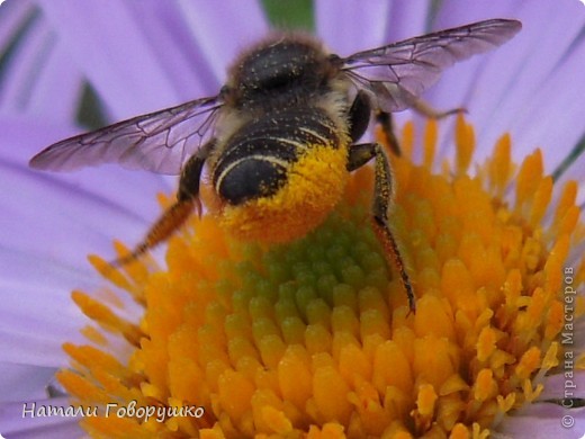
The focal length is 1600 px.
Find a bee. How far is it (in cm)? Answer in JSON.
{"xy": [284, 134], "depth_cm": 5.4}
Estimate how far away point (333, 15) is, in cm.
7.6
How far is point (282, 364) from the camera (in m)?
0.06
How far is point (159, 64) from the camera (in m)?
0.08
